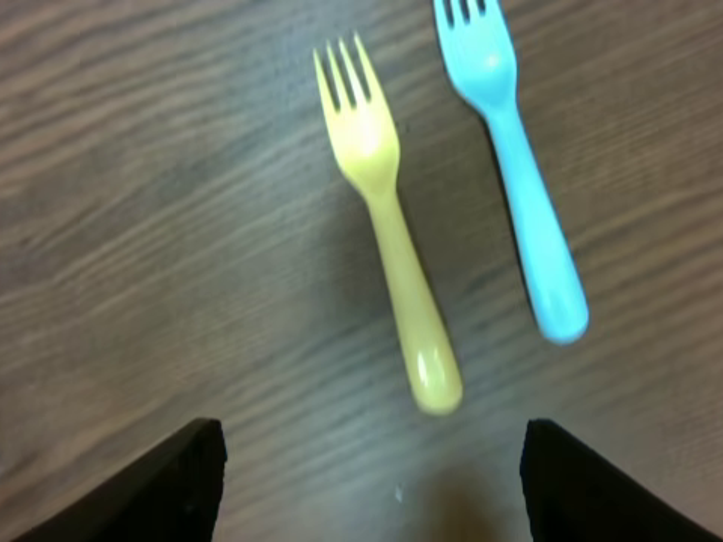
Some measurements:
If a laser pointer held at the yellow fork at column 363, row 137 put its dot on the light blue fork at column 475, row 36, in which direction across the image was it shining, left or right?
A: right
B: left
=> A
Which direction, right or left, is a sideways-moving arm going if it passes over the yellow fork at column 363, row 137 before the light blue fork at column 475, row 36?
A: left
B: right
=> B
Were the photo printed and hung upside down on a wall, which of the light blue fork at column 475, row 36 or the yellow fork at column 363, row 137 would be seen nearer the floor?
A: the light blue fork
B: the yellow fork
=> A
If the picture were flipped upside down, would the light blue fork at column 475, row 36 be below the yellow fork at column 363, row 137?
A: yes
B: no
=> A
